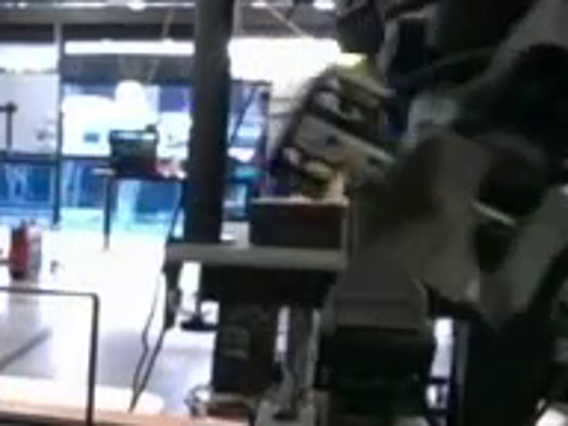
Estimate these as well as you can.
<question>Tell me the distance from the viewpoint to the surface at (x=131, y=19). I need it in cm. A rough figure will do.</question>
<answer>520 cm.</answer>
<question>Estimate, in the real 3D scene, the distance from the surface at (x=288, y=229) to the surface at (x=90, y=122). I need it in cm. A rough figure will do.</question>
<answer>405 cm.</answer>
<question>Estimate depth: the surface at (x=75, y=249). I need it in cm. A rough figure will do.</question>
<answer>490 cm.</answer>
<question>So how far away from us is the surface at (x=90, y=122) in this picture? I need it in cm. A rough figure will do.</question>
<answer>508 cm.</answer>
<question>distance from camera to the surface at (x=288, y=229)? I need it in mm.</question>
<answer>1193 mm.</answer>
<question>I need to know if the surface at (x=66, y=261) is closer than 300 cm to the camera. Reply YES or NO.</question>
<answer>NO.</answer>
